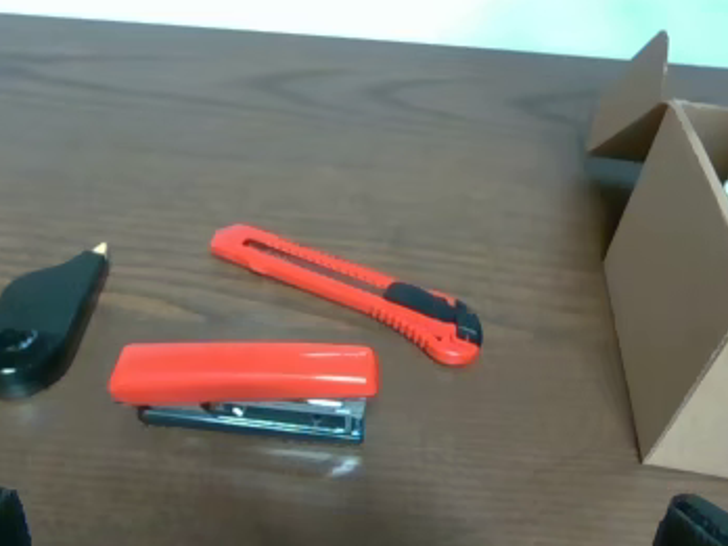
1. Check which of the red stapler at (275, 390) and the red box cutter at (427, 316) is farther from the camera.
red box cutter
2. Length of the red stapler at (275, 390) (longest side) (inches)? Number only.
3.9
